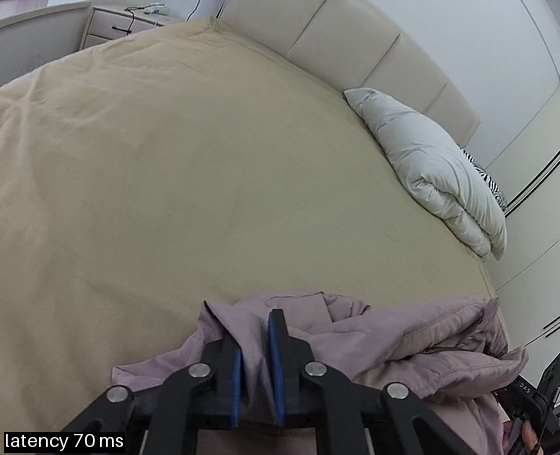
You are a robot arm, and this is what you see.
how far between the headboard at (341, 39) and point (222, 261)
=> 1.376 metres
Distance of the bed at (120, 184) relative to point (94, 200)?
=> 0.030 metres
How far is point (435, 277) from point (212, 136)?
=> 0.509 metres
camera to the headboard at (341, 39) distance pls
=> 1.102 metres
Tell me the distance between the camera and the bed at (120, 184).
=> 0.195 metres
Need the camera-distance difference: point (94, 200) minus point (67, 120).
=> -0.027 metres
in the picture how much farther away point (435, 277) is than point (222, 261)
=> 0.296 metres
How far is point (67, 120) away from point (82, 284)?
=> 0.189 metres
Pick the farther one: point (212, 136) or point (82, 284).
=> point (212, 136)
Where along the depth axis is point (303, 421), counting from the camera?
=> 0.061 metres
